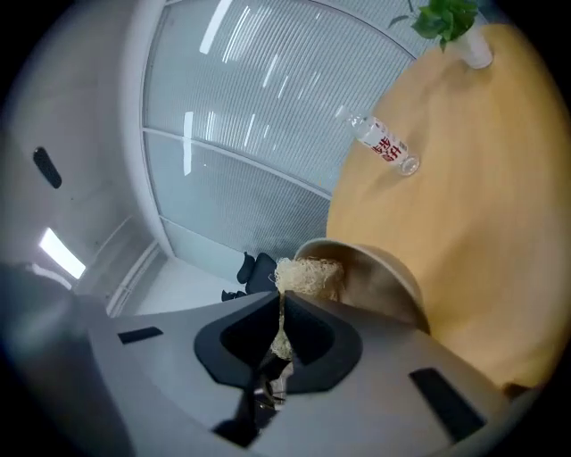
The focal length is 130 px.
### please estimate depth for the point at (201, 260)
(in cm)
Along the camera's viewing axis, the point at (201, 260) is 194.5 cm out.

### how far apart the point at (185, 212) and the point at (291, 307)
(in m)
The point at (185, 212) and the point at (291, 307) are 1.675 m apart.

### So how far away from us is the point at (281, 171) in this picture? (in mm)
Relative to the camera, the point at (281, 171) sits at a depth of 870 mm.

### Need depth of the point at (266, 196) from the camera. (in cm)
The camera sees the point at (266, 196) at a depth of 103.5 cm.

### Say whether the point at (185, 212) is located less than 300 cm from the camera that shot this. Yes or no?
Yes.

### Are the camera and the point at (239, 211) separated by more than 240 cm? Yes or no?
No.

